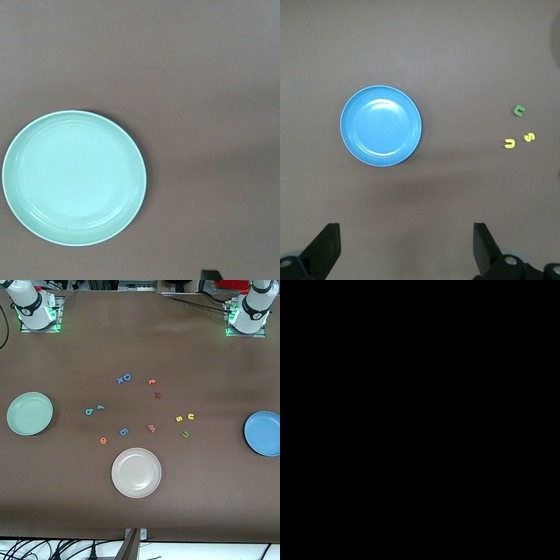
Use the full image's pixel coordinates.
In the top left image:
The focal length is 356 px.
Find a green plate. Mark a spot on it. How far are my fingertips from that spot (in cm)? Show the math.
Where the fingertips would meet: at (99, 277), depth ≈ 16.4 cm
Green plate: at (73, 178), depth ≈ 50.9 cm
Forward = object depth - fingertip depth = 50.9 - 16.4 = 34.5 cm
Right of the fingertips ≈ -6.0 cm
Down from the fingertips ≈ -1.8 cm
Distance = sqrt(forward^2 + right^2 + down^2) = sqrt(34.5^2 + (-6.0)^2 + (-1.8)^2) = 35.1 cm
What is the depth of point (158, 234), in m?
0.536
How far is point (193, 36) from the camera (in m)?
0.460
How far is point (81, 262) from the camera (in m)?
0.548
